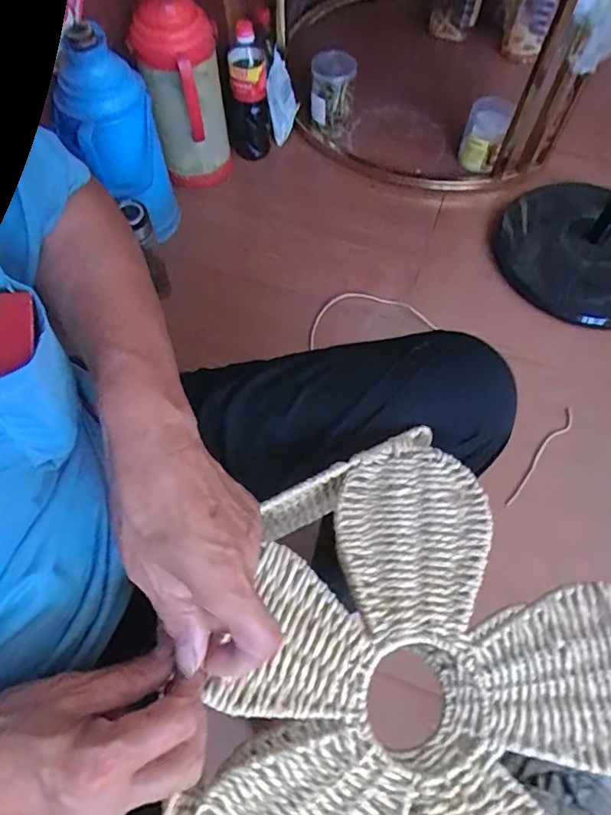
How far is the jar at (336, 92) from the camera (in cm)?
117.6
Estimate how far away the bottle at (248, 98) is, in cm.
109.0
